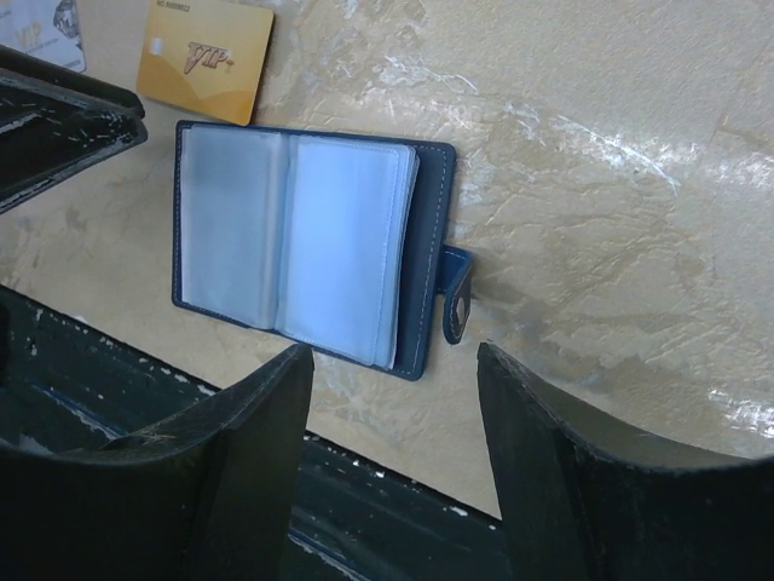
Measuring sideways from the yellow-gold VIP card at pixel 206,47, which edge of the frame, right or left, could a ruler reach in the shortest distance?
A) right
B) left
B
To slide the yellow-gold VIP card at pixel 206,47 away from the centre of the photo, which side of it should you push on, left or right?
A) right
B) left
A
